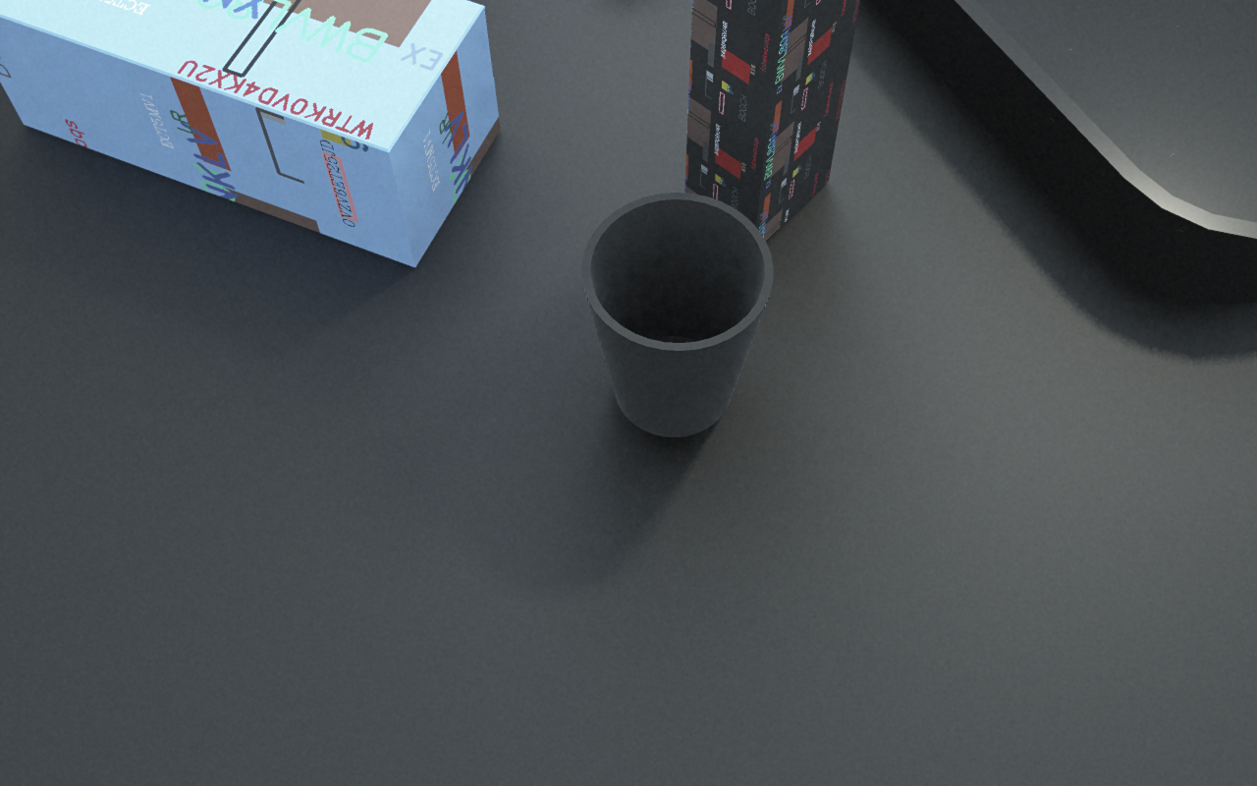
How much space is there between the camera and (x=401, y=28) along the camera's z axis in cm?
56.2

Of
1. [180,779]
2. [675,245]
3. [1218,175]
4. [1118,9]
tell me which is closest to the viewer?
[180,779]

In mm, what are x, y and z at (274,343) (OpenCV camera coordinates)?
(-139, -19, 579)

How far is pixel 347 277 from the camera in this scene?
595 millimetres

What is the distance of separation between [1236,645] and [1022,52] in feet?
0.800

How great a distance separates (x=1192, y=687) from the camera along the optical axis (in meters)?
0.507

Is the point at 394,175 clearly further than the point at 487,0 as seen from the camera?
No

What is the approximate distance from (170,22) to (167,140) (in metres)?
0.050

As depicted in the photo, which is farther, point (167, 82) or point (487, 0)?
point (487, 0)

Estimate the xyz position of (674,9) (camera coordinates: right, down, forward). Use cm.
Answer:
(2.1, -17.3, 66.7)

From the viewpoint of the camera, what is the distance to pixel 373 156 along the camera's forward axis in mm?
540

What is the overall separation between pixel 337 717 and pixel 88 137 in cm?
27.7

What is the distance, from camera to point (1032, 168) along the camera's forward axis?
0.613m

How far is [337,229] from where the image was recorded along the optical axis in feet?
1.956

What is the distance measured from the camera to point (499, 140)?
0.629 metres

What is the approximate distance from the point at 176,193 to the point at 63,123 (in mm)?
56

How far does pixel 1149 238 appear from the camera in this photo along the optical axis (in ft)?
1.869
